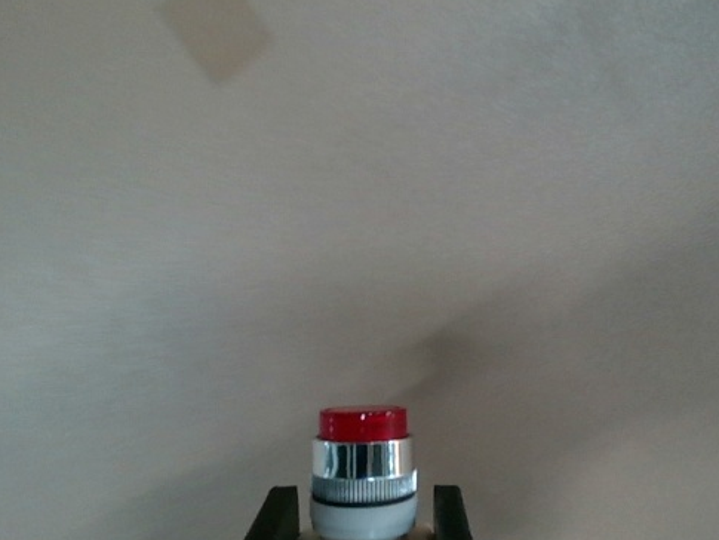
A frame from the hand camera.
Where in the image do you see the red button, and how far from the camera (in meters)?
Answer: (360, 462), 0.140 meters
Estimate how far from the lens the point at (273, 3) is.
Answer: Approximately 0.170 meters.
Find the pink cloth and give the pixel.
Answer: No pink cloth visible.
